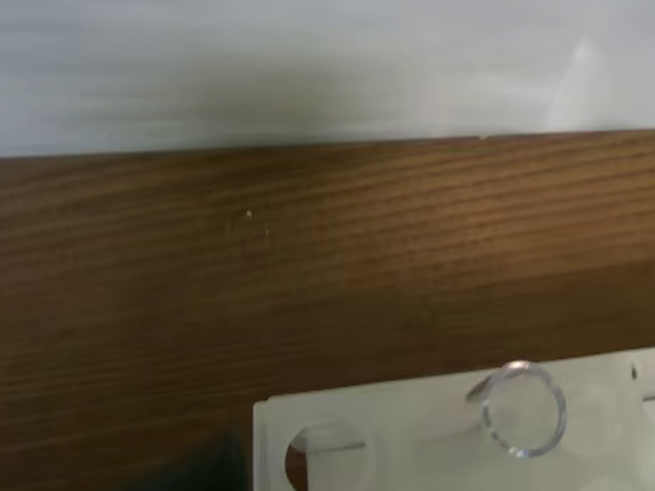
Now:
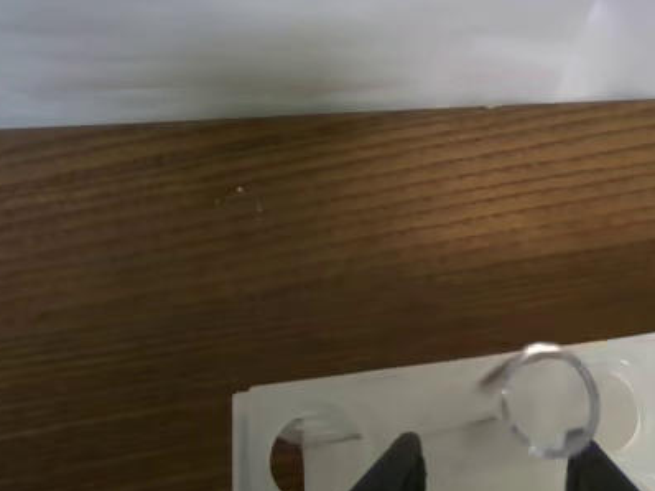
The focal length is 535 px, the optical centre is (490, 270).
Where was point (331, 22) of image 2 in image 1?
[336, 62]
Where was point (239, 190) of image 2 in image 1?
[248, 214]
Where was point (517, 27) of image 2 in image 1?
[508, 66]
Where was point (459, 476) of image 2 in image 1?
[451, 480]
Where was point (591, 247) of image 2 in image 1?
[576, 270]
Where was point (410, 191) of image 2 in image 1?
[408, 217]
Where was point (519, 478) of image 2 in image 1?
[503, 481]
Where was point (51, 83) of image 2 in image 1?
[76, 116]
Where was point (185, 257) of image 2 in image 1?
[197, 278]
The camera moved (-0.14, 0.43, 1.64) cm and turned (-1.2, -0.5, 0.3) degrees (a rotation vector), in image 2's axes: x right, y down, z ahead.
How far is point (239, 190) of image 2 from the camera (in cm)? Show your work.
Match in image 1: (248, 214)
Lens distortion: small
Without the rotation = (248, 214) rotated by (1.2, 0.5, -0.3) degrees = (253, 204)
Disparity in x = 253 - 239 = 14 px
Pixels from centre = 253 - 490 = -237 px
Depth = (focal length · move right - pixels from centre · move ahead) / disparity = (535 · (-0.14) - (-237) · 1.64) / 14 = (-74.9 - (-388.68)) / 14 = 313.78 / 14 = 22.4 cm
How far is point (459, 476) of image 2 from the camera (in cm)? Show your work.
Match in image 1: (451, 480)
Lens distortion: small
Without the rotation = (451, 480) rotated by (1.2, 0.5, -0.3) degrees = (457, 467)
Disparity in y = 467 - 476 = -9 px, too small to triangulate
Depth by eye ≈ 10.2 cm
